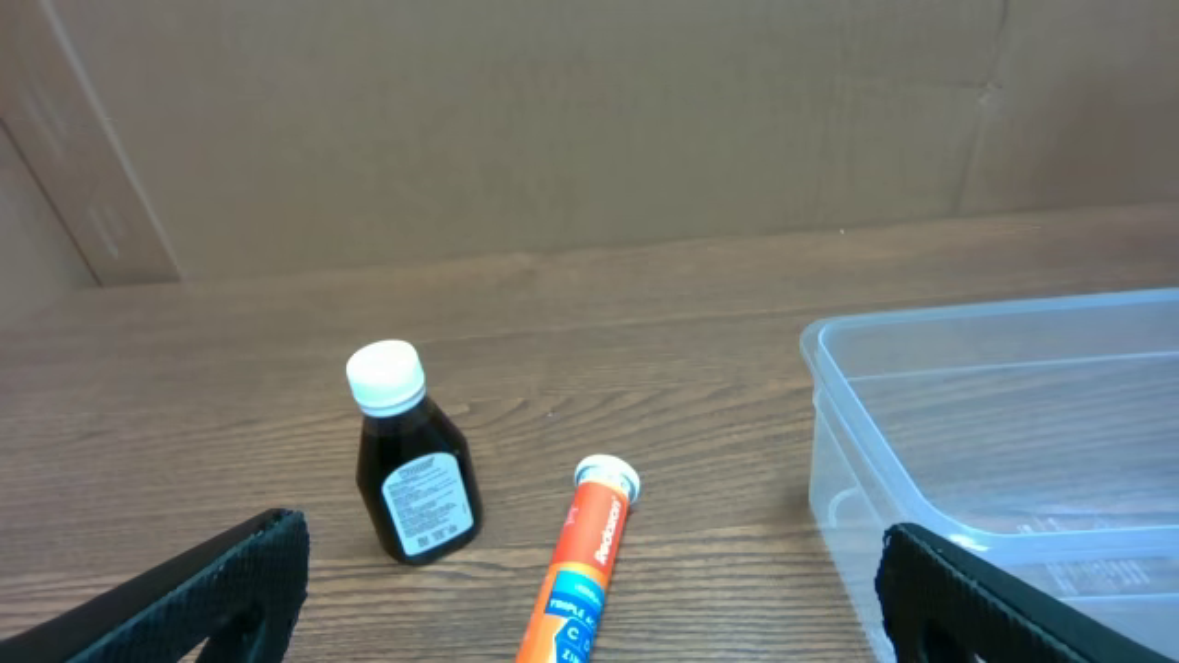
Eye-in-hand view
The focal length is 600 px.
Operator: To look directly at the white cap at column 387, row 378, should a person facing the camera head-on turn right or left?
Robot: right
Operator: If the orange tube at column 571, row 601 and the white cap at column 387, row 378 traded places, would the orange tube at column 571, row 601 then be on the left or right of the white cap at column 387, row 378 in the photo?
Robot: left
